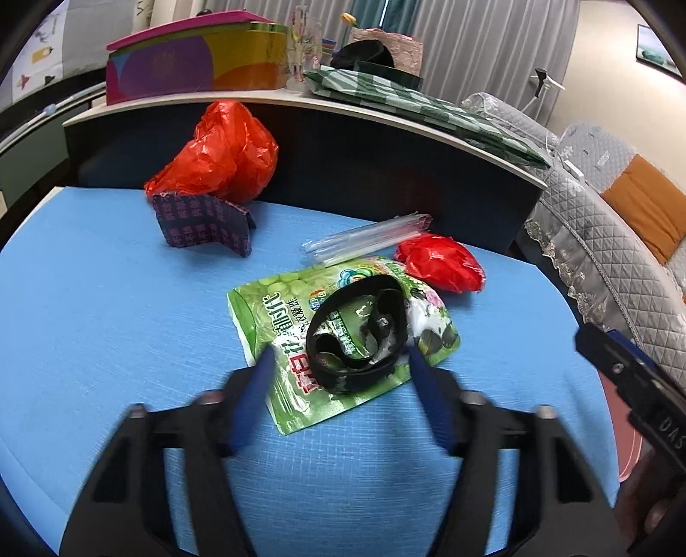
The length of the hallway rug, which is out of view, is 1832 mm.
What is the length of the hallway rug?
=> The hallway rug is 1832 mm long.
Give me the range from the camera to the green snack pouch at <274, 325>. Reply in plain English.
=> Along the camera's viewing axis, the green snack pouch at <274, 325> is 147 millimetres out.
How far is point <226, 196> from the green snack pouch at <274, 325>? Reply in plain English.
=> Going straight from point <226, 196> to the green snack pouch at <274, 325> covers 95 millimetres.
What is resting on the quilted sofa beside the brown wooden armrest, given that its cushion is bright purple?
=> The cushion on the quilted sofa is orange-brown rather than bright purple, and no brown wooden armrest is visible.
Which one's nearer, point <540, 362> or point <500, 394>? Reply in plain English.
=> In this photo, of point <540, 362> and point <500, 394>, the one closer to the camera is point <500, 394>.
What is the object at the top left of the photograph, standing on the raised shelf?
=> It is a multicoloured box with a pink lid.
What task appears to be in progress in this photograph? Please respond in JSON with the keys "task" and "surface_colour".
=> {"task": "picking up or placing an item on a tabletop with a gripper", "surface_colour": "blue"}
